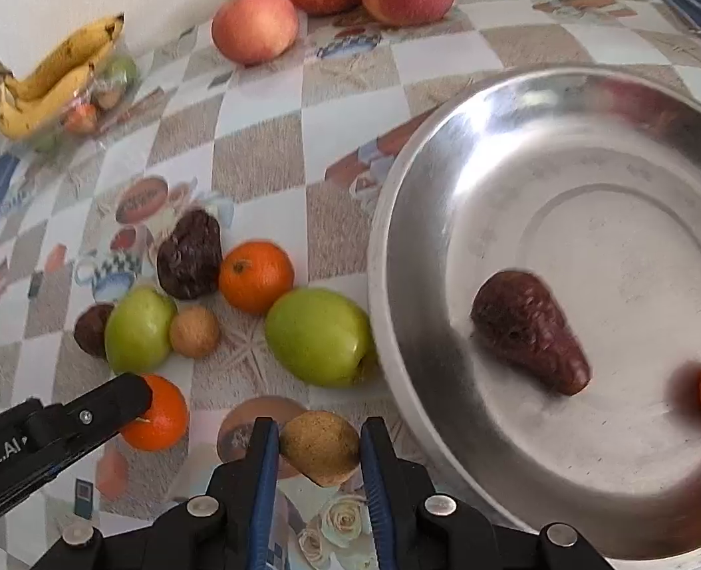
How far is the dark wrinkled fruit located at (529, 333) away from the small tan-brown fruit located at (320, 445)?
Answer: Roughly 8.5 cm in a straight line.
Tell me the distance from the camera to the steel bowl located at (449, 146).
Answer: 18.3 cm, roughly.
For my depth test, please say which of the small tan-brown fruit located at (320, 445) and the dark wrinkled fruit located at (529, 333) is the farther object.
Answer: I'd go with the dark wrinkled fruit.
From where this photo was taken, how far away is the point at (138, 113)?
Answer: 34.8 cm, roughly.
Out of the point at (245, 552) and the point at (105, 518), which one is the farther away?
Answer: It's the point at (105, 518).
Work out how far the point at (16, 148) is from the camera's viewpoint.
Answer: 36.0 cm or so.
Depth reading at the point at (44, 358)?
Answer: The camera is 24.9 cm from the point at (44, 358).
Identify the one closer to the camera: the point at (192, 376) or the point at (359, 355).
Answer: The point at (359, 355), it seems.
